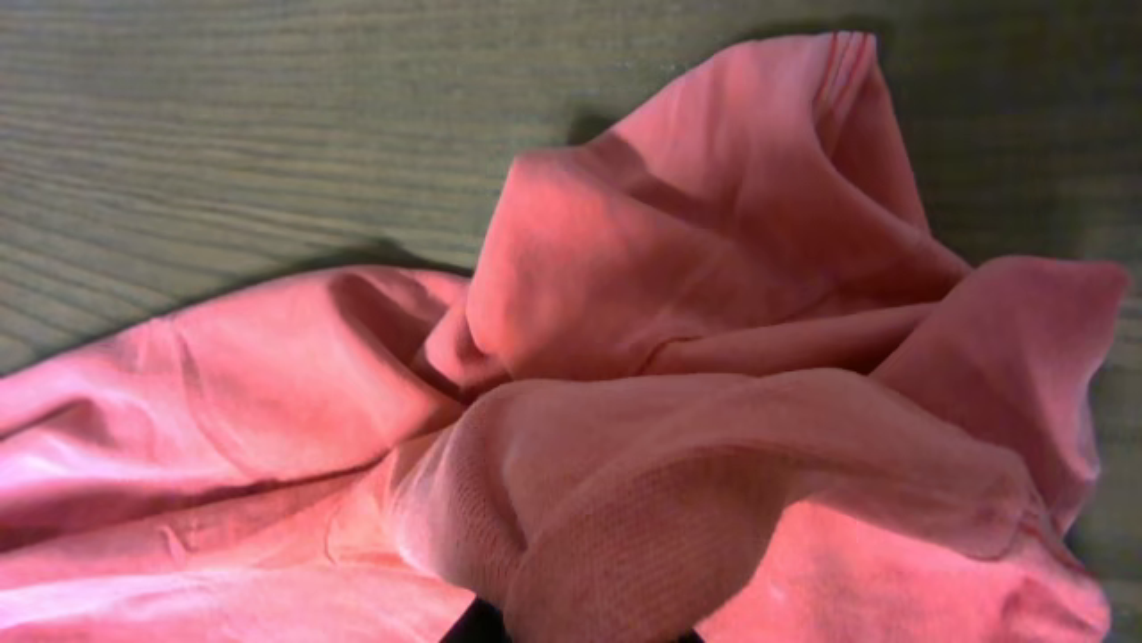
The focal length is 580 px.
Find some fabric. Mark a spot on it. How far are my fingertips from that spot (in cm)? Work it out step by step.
Where the fingertips would meet: at (564, 531), depth ≈ 9.5 cm
Fabric: at (691, 359), depth ≈ 15.4 cm
Forward = object depth − fingertip depth = 15.4 − 9.5 = 5.9 cm
Right of the fingertips ≈ 3.4 cm
Down from the fingertips ≈ -2.4 cm
Total distance = √(forward² + right² + down²) = √(5.9² + 3.4² + (-2.4)²) = 7.2 cm
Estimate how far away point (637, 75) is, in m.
0.178
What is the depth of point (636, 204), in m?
0.159
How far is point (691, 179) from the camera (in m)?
0.159
